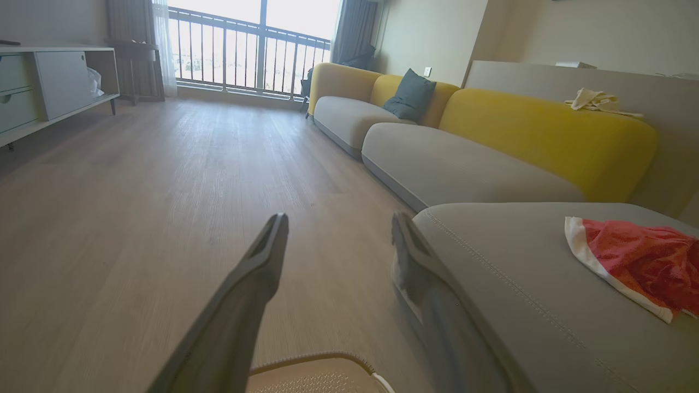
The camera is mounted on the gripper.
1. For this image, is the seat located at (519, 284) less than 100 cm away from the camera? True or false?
True
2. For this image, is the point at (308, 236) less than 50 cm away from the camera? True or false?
False
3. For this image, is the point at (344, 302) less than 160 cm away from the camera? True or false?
True
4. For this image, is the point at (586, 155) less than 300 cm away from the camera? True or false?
True
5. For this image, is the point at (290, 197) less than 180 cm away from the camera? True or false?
True
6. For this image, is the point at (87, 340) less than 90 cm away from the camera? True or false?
True
